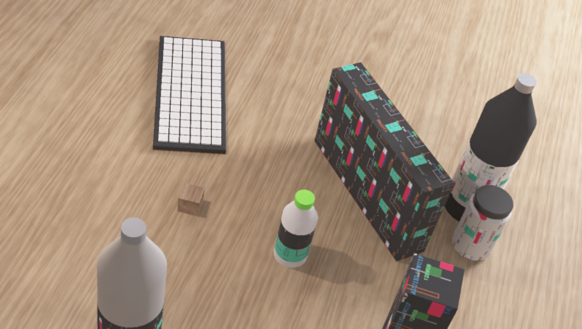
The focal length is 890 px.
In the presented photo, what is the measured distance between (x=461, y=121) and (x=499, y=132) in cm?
34.5

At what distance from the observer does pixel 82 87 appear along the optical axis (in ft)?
5.442

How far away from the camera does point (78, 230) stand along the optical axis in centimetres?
143.9

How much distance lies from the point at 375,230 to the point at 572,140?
0.505 metres

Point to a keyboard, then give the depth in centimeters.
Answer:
(190, 96), 166.7 centimeters

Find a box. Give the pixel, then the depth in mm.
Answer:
(381,161), 1455 mm

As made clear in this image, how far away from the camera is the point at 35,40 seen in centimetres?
172.4

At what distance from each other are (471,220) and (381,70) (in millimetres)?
475

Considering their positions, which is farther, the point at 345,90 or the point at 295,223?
the point at 345,90

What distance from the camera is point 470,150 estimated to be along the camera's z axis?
148.6 centimetres

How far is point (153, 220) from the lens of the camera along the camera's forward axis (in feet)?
4.844

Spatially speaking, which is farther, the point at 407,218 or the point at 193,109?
the point at 193,109

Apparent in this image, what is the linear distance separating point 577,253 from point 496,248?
150 millimetres

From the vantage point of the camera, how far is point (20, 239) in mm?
1410

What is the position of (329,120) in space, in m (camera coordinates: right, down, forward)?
(0.068, -0.079, 1.584)

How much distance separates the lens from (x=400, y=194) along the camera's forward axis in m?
1.429

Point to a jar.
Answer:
(482, 222)

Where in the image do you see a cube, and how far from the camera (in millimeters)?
[191,199], 1472 millimeters

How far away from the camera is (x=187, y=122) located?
1.616m

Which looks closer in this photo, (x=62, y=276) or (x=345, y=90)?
(x=62, y=276)

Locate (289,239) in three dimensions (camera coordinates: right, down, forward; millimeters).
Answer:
(-2, 119, 1403)
